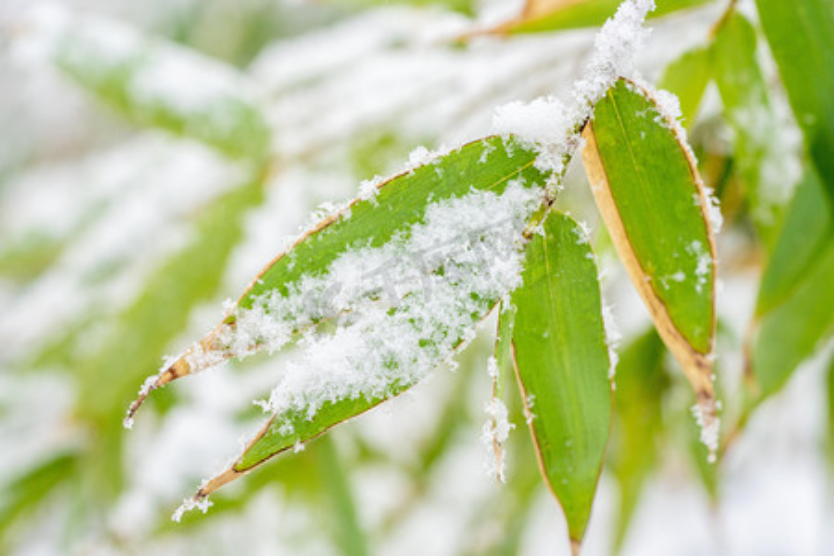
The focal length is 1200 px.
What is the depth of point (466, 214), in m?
0.27
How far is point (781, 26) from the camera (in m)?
0.33
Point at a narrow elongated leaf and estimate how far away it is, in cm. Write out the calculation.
Position in the image: (345, 238)
Edge pixels: (130, 412), (516, 145)
Size in pixels = √((516 - 130)² + (412 - 145)²) = 469 px
True size ≈ 10.5 cm
Distance = focal length × true size / size in pixels = 1200 × 10.5 / 469 = 26.9 cm
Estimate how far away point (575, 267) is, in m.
0.28
